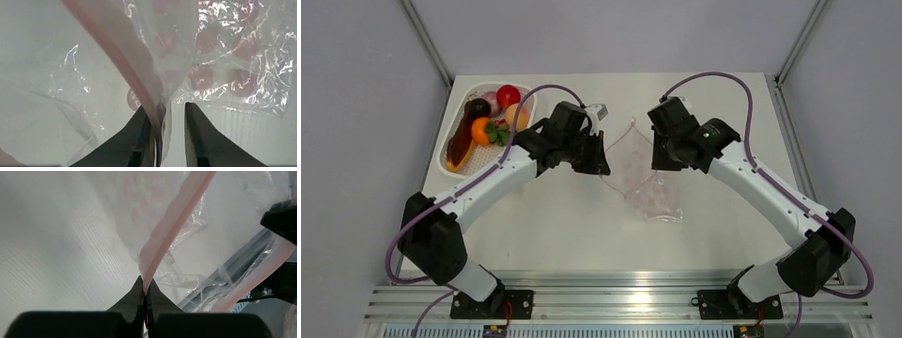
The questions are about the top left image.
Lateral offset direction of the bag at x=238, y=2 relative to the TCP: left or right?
Right

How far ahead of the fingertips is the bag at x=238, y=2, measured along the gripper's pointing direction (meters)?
0.171 m

